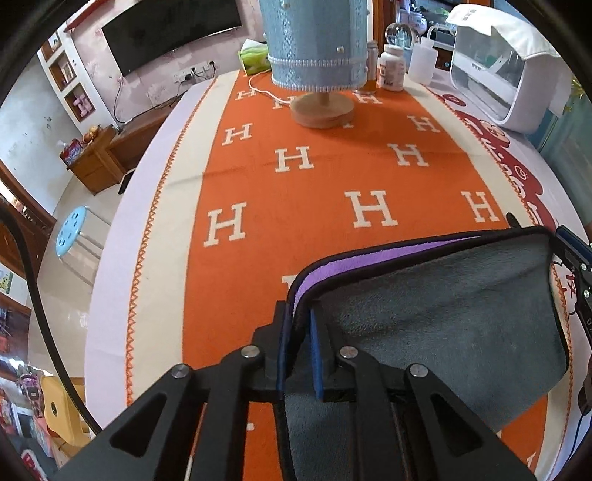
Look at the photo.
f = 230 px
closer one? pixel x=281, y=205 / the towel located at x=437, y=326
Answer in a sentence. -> Of the towel located at x=437, y=326 and pixel x=281, y=205, the one nearer the lens is the towel located at x=437, y=326.
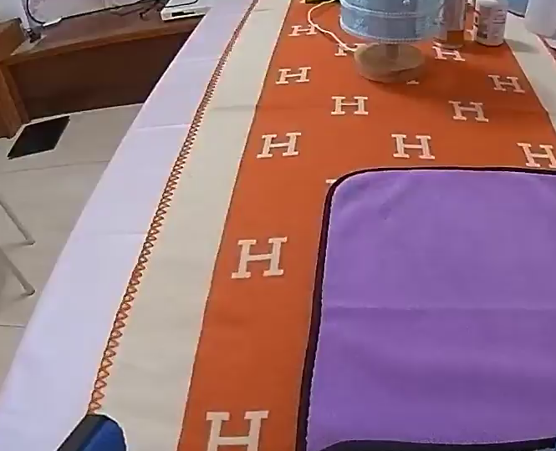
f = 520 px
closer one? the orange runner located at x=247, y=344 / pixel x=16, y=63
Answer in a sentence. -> Of pixel x=16, y=63 and the orange runner located at x=247, y=344, the one nearer the lens is the orange runner located at x=247, y=344.
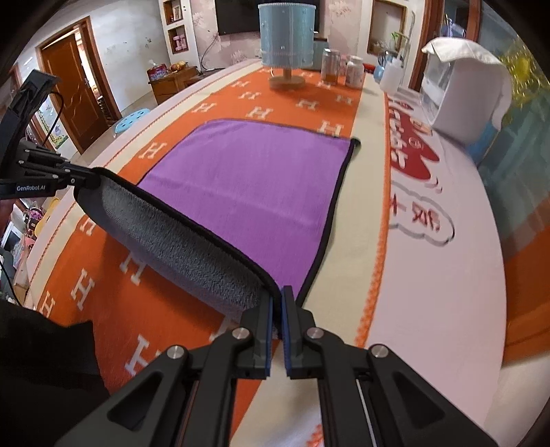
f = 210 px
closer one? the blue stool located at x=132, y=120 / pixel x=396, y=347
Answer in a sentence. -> Of pixel x=396, y=347 and the blue stool located at x=132, y=120, the one nearer the lens is pixel x=396, y=347.
